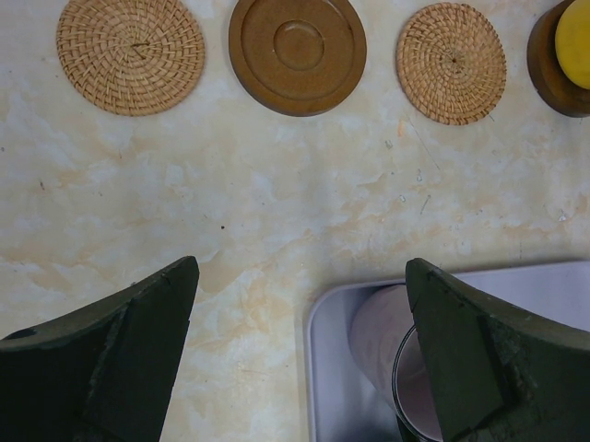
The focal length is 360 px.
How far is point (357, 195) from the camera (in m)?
0.297
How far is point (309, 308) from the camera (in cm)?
28.8
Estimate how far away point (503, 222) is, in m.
0.325
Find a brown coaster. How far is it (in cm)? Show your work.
Position in the image: (298, 51)
Edge pixels: (230, 58), (365, 58)
Size in pixels = 365 − 230 = 135 px
Physical size ≈ 10.6 cm
Distance = focal length × physical size / size in pixels = 360 × 10.6 / 135 = 28.3 cm
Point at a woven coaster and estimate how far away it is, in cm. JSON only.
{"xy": [449, 60], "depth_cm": 30.9}
